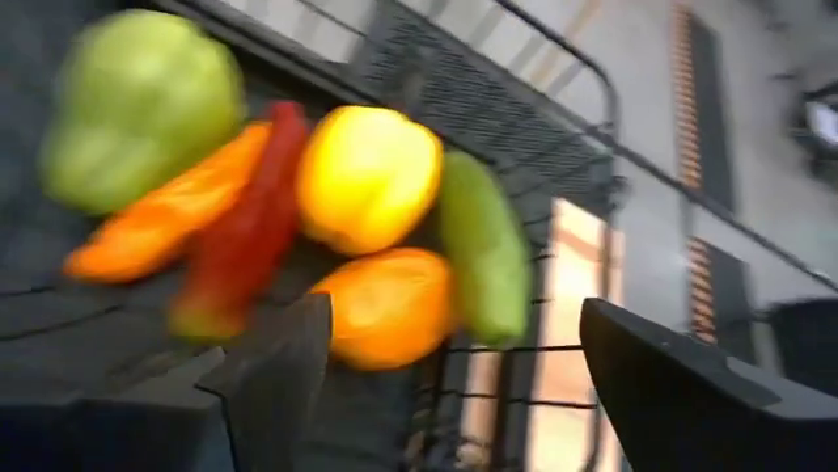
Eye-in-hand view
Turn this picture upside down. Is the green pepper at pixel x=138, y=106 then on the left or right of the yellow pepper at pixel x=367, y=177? Right
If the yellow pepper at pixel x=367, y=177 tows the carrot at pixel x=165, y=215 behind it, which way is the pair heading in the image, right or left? Right
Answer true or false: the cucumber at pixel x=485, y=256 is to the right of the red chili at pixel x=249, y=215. True
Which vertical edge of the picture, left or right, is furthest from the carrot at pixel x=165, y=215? Right
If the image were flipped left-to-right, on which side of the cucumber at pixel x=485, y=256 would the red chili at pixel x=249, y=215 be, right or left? Right
